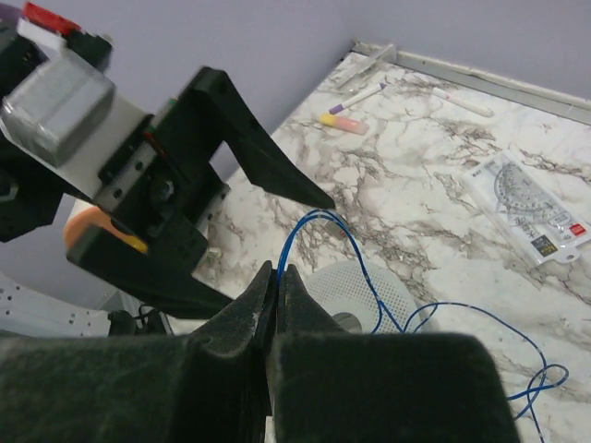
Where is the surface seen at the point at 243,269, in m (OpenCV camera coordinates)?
(-0.106, 0.086, 0.696)

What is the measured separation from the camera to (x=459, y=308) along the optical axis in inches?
18.33

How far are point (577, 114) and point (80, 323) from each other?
796mm

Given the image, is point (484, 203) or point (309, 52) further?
point (309, 52)

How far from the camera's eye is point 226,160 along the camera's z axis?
0.87 meters

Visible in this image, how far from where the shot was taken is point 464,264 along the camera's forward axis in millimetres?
489

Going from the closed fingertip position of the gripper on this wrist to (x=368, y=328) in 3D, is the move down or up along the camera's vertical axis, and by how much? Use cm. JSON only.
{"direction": "down", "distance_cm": 10.9}

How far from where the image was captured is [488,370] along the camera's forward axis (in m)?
0.03

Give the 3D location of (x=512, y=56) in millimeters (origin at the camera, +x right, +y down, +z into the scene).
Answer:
(333, -260, 556)

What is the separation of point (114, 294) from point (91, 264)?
79.6 centimetres

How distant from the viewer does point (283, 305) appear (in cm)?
9.6

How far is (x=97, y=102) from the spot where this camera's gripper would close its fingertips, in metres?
0.11

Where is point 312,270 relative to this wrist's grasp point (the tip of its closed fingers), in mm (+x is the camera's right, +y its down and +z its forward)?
(30, 59, 462)

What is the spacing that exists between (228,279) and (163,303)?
1.631 feet

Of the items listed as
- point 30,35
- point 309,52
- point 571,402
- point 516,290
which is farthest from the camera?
point 309,52

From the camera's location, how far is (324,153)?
73.3cm

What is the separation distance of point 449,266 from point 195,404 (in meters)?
0.51

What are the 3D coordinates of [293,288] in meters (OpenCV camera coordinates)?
(-0.002, 0.019, 0.109)

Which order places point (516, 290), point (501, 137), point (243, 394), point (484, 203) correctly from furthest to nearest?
point (501, 137), point (484, 203), point (516, 290), point (243, 394)

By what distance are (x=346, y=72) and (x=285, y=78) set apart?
0.14 m

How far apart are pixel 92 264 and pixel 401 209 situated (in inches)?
19.11

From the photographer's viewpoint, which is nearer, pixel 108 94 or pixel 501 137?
pixel 108 94

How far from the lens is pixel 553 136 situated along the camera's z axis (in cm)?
50.9

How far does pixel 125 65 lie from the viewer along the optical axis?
2.212 ft

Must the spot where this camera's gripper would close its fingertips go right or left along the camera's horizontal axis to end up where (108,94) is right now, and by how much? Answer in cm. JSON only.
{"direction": "left", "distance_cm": 7.9}

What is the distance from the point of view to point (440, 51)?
2.226ft

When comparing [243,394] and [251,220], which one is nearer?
[243,394]
